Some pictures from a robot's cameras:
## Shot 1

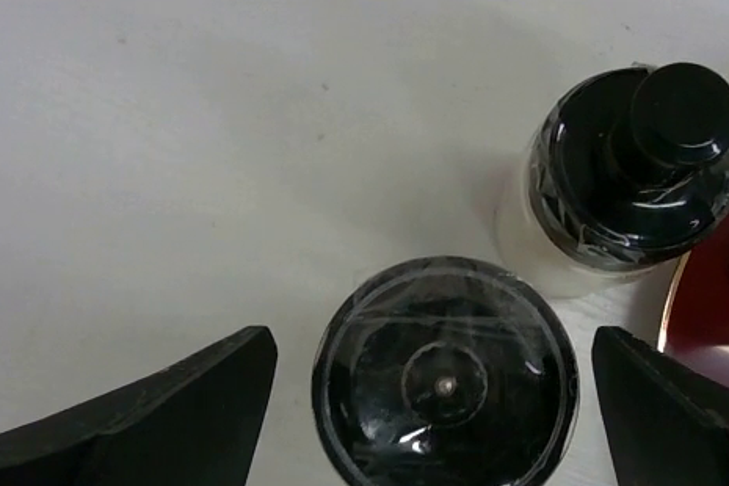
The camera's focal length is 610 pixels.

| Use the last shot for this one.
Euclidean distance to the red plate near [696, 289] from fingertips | 17 centimetres |
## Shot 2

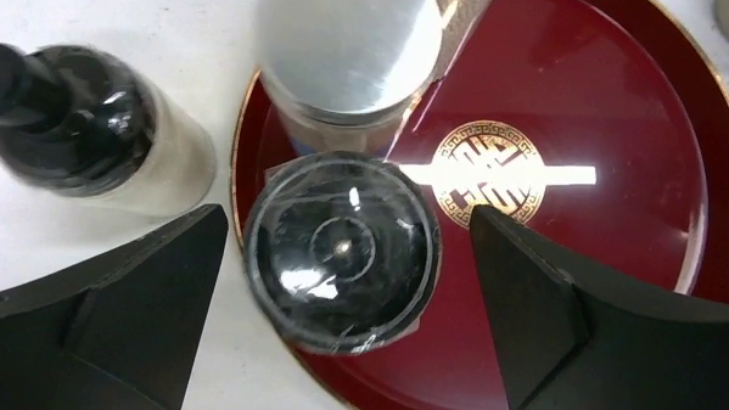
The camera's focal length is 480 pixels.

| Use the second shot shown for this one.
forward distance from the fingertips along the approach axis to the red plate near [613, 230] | 7 centimetres |
